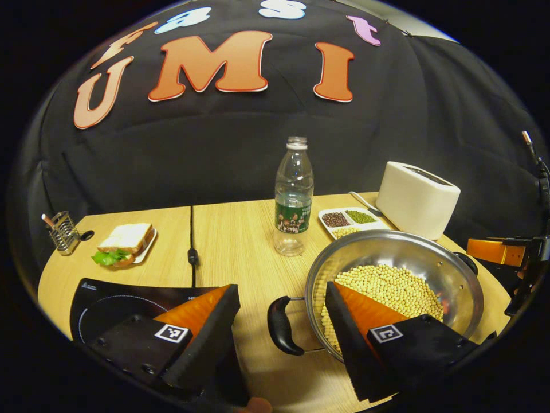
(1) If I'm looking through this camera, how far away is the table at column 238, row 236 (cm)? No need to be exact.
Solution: Around 36 cm.
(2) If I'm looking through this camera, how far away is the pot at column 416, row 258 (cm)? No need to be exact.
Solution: Around 24 cm.
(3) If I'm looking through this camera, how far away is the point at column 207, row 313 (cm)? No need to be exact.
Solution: Around 10 cm.
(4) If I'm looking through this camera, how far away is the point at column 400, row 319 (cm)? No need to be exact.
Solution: Around 7 cm.
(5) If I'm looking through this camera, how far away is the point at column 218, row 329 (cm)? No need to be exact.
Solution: Around 9 cm.
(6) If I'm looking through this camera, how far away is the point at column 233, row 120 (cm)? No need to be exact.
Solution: Around 48 cm.
